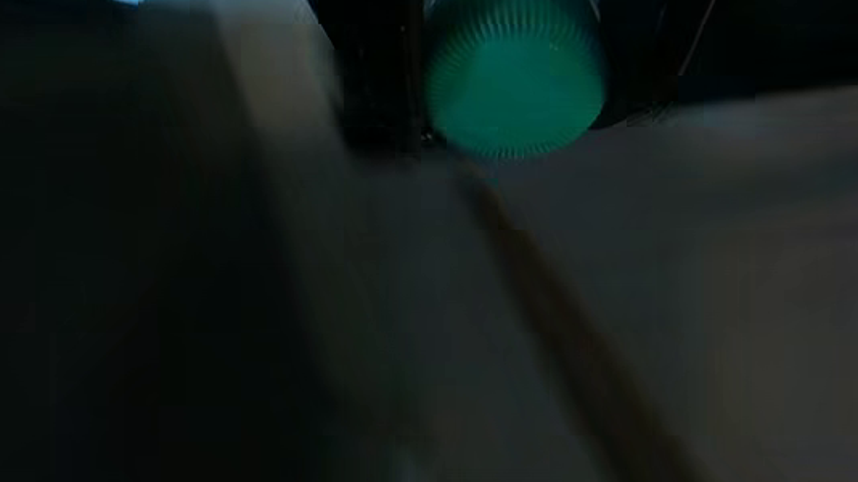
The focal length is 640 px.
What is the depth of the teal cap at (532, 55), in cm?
8.5
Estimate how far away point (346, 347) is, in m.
0.843
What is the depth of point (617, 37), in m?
0.086
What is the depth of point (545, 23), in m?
0.082
